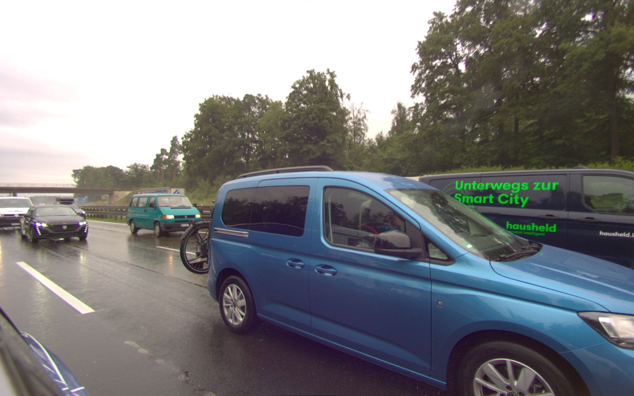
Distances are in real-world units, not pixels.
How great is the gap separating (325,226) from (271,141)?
63.4 metres

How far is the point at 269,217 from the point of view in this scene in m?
3.21

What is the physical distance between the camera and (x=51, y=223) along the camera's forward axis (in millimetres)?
12792

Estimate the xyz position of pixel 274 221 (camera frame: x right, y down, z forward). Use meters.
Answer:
(-0.37, 0.24, 3.25)

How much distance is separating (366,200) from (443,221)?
1.48 metres

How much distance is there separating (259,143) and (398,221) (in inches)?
3007

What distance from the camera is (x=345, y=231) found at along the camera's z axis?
350cm

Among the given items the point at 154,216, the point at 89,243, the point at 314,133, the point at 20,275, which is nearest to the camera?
the point at 20,275

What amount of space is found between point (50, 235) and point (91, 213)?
75.2 feet

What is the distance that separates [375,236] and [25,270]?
8.18 m

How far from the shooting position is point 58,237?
41.6 feet

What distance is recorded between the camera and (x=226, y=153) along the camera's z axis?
259 feet

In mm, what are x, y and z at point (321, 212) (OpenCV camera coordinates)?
(91, 158, 3369)

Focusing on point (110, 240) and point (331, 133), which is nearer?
point (110, 240)

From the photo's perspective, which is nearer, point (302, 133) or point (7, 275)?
point (7, 275)

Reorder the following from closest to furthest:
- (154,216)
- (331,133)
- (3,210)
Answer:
(154,216), (3,210), (331,133)

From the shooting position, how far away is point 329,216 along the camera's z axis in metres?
3.39

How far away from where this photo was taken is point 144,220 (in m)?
14.9

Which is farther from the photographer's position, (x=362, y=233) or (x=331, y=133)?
(x=331, y=133)

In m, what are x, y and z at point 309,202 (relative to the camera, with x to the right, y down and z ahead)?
(-0.02, 0.06, 3.37)

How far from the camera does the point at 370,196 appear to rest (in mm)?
2687

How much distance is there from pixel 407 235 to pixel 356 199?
1.29 metres

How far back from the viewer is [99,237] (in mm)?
14680
